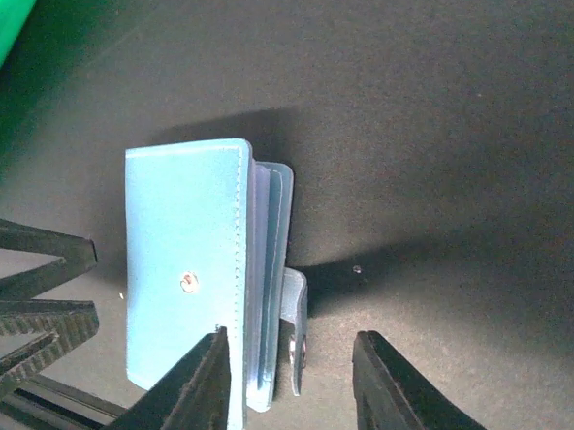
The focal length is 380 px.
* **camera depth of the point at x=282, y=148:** 0.15 m
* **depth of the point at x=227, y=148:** 0.13 m
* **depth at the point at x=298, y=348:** 0.14 m
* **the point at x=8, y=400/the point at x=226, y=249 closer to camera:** the point at x=226, y=249
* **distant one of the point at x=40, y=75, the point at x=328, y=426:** the point at x=40, y=75
